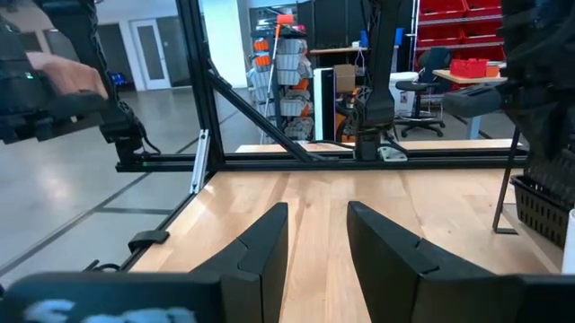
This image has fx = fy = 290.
| axial distance tip to the dark basket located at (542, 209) | 0.183 m. |
| the dark basket side relative to gripper (left/right) | Right. |
